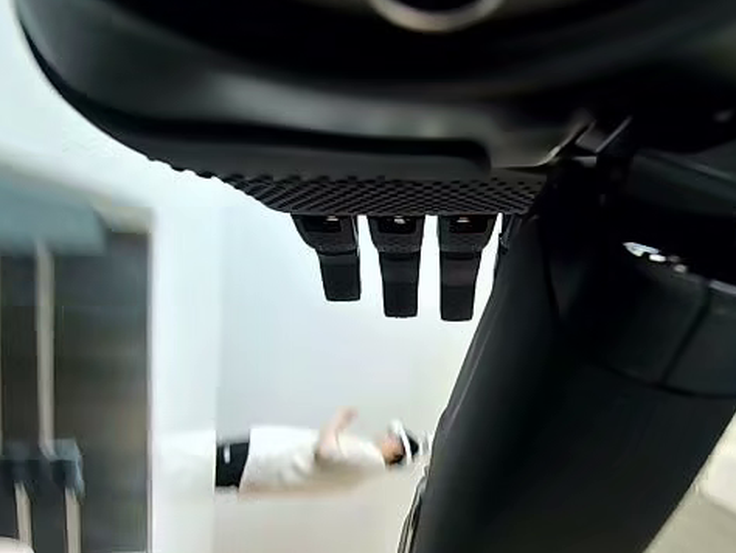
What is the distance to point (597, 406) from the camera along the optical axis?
0.187 feet

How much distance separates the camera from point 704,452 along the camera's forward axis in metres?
0.058

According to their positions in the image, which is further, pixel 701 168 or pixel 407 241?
pixel 407 241

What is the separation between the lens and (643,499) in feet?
0.202

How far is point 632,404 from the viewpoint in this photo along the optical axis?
56 mm

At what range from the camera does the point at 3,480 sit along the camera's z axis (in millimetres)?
365

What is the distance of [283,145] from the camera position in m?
0.066

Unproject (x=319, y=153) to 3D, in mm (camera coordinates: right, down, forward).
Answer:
(-6, -17, 68)

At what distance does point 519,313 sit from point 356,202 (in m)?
0.043

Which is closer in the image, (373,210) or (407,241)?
(373,210)

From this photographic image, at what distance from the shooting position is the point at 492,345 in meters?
0.066

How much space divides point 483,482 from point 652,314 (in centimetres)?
3.6

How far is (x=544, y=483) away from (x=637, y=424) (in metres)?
0.016

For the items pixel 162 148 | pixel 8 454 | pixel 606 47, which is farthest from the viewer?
pixel 8 454

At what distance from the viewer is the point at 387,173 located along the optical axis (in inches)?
2.85

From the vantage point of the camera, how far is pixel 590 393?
5.6cm

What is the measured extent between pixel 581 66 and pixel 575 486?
0.182ft

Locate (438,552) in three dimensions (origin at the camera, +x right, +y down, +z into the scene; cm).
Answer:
(1.2, 4.7, 7.8)

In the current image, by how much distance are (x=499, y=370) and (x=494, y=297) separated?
1.1 centimetres

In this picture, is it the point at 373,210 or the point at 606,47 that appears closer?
the point at 606,47

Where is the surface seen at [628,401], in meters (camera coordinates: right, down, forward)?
(0.033, 0.016, 0.056)

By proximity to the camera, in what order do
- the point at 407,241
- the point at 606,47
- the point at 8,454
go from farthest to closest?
the point at 8,454 > the point at 407,241 > the point at 606,47
